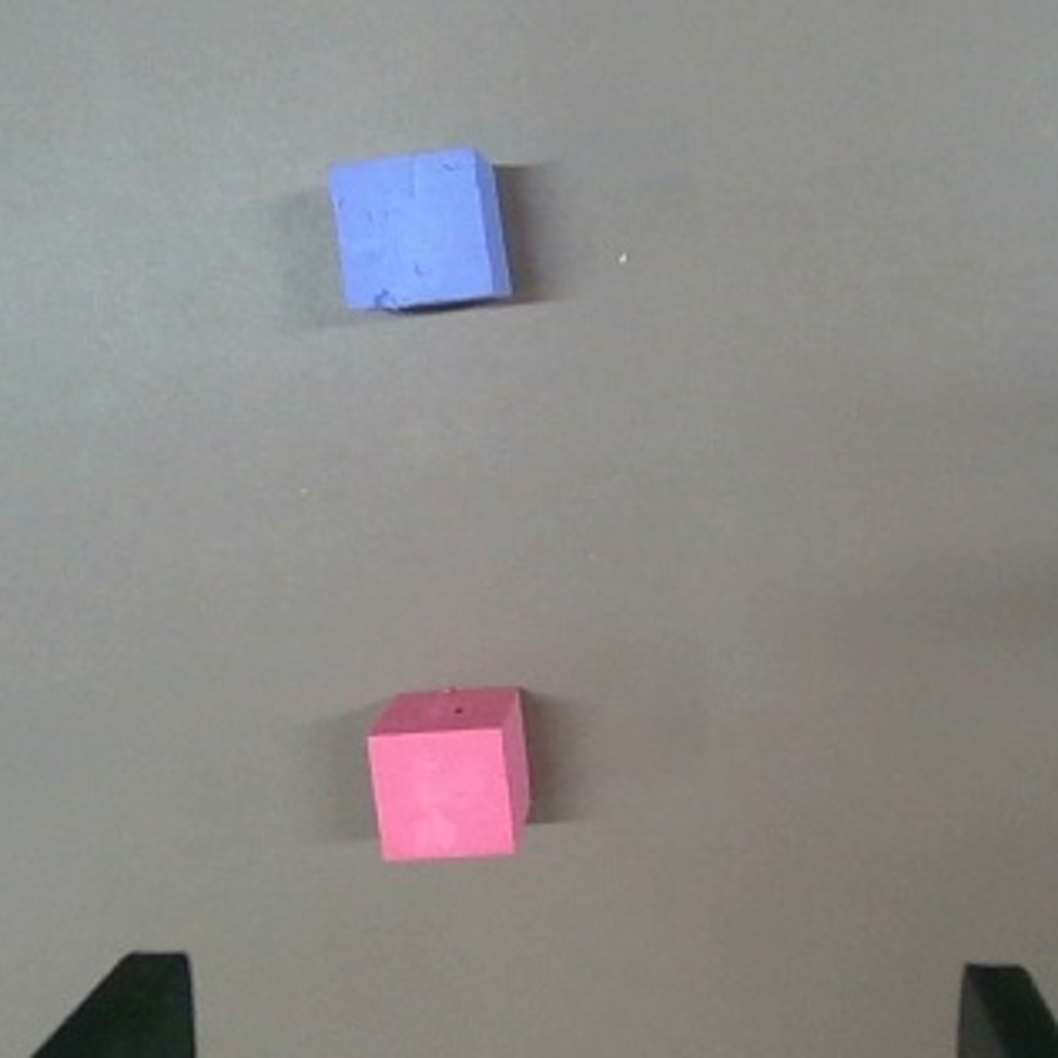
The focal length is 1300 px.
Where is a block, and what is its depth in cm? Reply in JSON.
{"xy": [443, 751], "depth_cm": 56.9}
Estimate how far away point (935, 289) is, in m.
0.59
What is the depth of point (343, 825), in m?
0.64
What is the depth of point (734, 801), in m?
0.63
